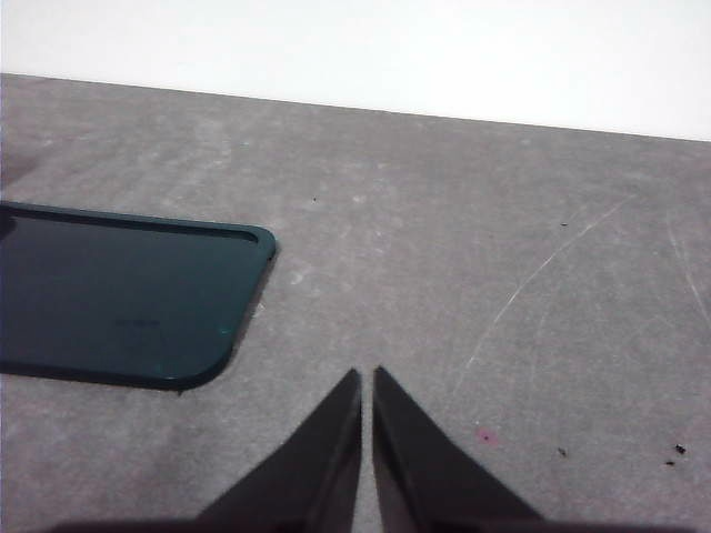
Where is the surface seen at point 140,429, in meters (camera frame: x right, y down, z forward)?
(-0.107, 0.079, 0.241)

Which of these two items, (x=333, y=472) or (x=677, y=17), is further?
(x=677, y=17)

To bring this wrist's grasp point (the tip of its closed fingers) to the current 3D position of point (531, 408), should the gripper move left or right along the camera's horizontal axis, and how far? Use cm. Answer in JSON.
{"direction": "right", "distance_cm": 8.9}

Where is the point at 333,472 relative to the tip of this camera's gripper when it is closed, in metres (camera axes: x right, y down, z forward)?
(-0.006, 0.004, -0.043)

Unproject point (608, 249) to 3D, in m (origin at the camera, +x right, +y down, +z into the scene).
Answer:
(0.205, -0.013, 0.422)

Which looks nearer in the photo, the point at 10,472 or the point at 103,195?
the point at 10,472

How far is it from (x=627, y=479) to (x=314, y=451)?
0.711 ft

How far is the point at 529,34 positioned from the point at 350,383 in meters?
0.631

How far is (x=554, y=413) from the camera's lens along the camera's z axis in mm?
269

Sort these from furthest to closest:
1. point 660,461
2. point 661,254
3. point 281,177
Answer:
point 281,177, point 661,254, point 660,461

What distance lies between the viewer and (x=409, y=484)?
7.5cm

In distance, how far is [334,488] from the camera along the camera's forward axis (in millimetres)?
82

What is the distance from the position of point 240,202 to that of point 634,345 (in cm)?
32.5

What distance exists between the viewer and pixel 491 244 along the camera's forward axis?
414 mm

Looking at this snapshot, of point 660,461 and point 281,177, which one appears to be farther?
point 281,177

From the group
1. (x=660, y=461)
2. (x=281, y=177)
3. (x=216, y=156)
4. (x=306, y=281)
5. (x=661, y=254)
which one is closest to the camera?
(x=660, y=461)

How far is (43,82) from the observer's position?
687 mm

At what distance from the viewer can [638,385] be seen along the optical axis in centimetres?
29.2

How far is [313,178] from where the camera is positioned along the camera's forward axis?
497 millimetres

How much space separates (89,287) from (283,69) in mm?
449

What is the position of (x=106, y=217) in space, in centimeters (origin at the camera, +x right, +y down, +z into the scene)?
(-20.1, -3.7, 39.3)

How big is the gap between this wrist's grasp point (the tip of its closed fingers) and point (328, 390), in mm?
154

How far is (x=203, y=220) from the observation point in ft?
1.349

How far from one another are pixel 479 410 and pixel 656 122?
574 millimetres

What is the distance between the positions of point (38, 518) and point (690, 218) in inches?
21.58

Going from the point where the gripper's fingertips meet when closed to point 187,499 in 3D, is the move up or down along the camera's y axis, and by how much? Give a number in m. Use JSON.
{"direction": "down", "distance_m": 0.070}

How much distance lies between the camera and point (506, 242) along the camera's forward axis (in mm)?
419
